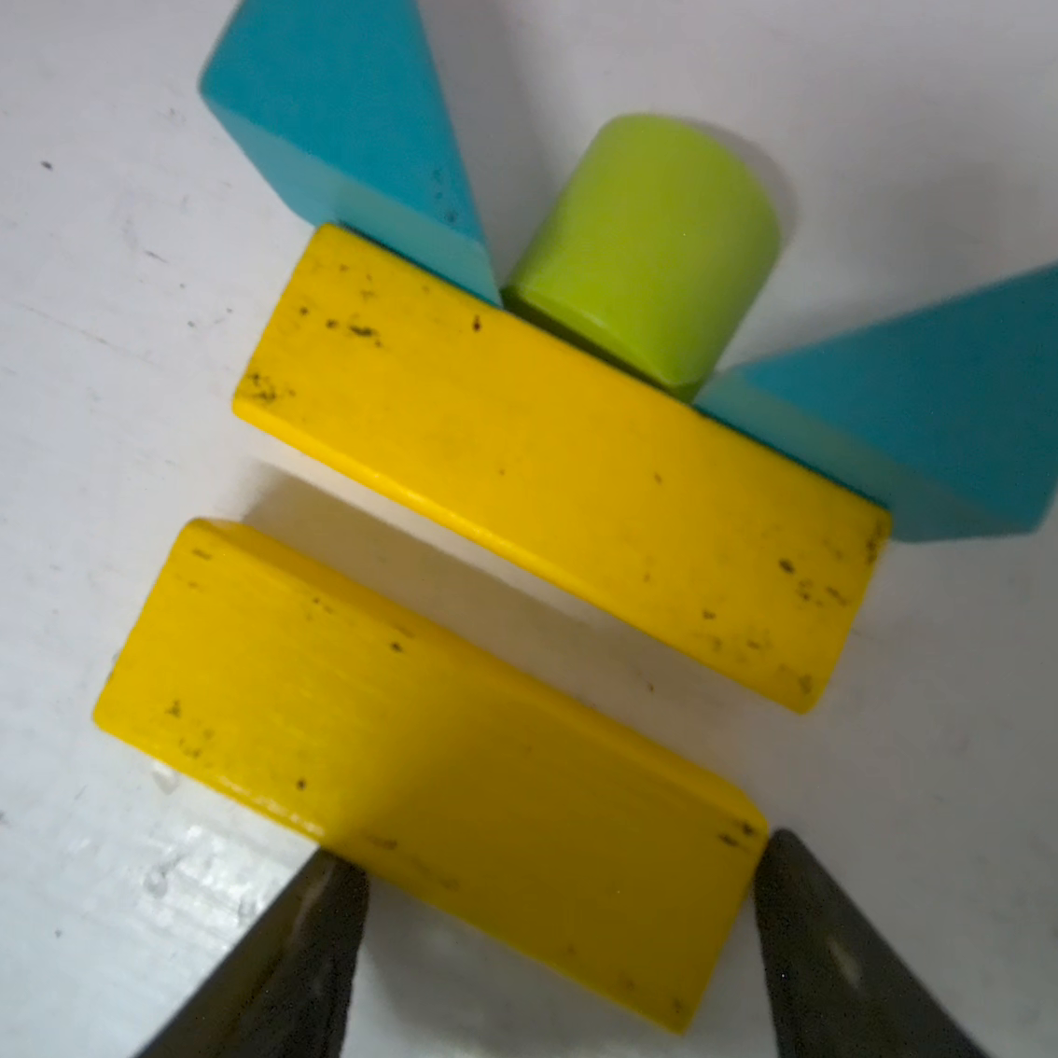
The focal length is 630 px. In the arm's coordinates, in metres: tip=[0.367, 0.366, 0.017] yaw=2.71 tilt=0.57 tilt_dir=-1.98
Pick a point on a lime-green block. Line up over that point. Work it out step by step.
Lime-green block: pixel (642, 244)
Going straight down, the gripper lands at: (565, 867)
Gap right in the image ~ 0.011 m
Gap up in the image ~ 0.084 m
Image right, in the arm's axes = (cos(yaw), sin(yaw)) = (cos(2.71), sin(2.71)) = (-0.908, 0.418)
Image up, in the arm's axes = (-sin(yaw), cos(yaw)) = (-0.418, -0.908)
Move = gap right * image right + gap up * image up = 0.011 * (-0.908, 0.418) + 0.084 * (-0.418, -0.908) = (-0.045, -0.072) m
New position = tip + move = (0.367, 0.366) + (-0.045, -0.072) = (0.322, 0.294) m
Distance to move = sqrt((-0.045)**2 + (-0.072)**2) = 0.085 m
Lined up before moving (within 0.02 m)? 0.085 >= 0.02, so no
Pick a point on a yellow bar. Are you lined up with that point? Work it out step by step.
Yellow bar: pixel (562, 458)
Going straight down, the gripper lands at: (565, 867)
Gap right in the image ~ 0.000 m
Gap up in the image ~ 0.056 m
Image right, in the arm's axes = (cos(yaw), sin(yaw)) = (cos(2.71), sin(2.71)) = (-0.908, 0.418)
Image up, in the arm's axes = (-sin(yaw), cos(yaw)) = (-0.418, -0.908)
Move = gap right * image right + gap up * image up = 0.000 * (-0.908, 0.418) + 0.056 * (-0.418, -0.908) = (-0.023, -0.051) m
New position = tip + move = (0.367, 0.366) + (-0.023, -0.051) = (0.344, 0.315) m
Distance to move = sqrt((-0.023)**2 + (-0.051)**2) = 0.056 m
Lined up (within 0.02 m)? 0.056 >= 0.02, so no
